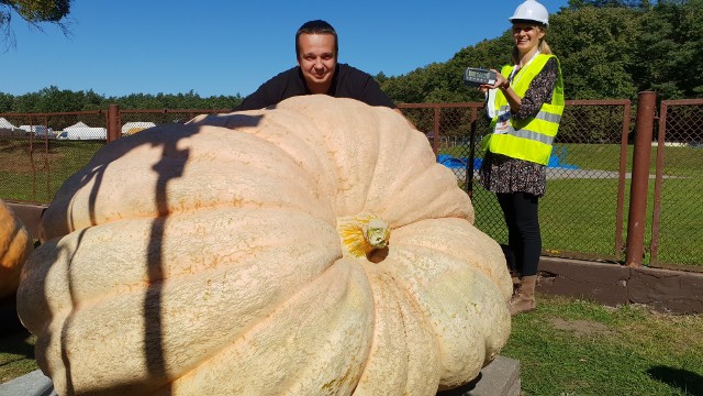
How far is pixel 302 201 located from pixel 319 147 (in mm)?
361

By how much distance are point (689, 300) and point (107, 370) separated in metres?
4.80

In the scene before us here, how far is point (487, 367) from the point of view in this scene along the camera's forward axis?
338 centimetres

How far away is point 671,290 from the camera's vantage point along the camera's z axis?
5059 mm

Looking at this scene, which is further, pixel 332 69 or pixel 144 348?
pixel 332 69

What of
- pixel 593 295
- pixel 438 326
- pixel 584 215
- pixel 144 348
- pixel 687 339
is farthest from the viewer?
pixel 584 215

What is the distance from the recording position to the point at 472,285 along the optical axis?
249cm

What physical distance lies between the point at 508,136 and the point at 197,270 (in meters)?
3.27

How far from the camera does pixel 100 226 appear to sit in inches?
86.3

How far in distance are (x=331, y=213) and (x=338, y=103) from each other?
65cm

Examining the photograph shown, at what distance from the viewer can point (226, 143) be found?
2334mm

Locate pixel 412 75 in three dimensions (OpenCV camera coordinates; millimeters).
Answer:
(7985, -16042, 76938)

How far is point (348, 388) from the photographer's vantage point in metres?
2.06

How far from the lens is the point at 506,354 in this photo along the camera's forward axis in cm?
416

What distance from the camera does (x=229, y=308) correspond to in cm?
192

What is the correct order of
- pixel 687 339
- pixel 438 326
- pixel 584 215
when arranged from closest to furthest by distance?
pixel 438 326 → pixel 687 339 → pixel 584 215

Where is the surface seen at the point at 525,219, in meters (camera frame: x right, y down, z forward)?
(1.40, 0.17, 4.72)

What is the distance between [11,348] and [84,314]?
2.93 m

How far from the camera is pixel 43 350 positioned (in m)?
2.16

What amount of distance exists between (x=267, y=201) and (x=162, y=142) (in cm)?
57

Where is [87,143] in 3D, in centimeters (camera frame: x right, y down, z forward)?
(-517, -106, 1149)

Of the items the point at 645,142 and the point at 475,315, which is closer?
the point at 475,315

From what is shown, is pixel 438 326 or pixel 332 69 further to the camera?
pixel 332 69
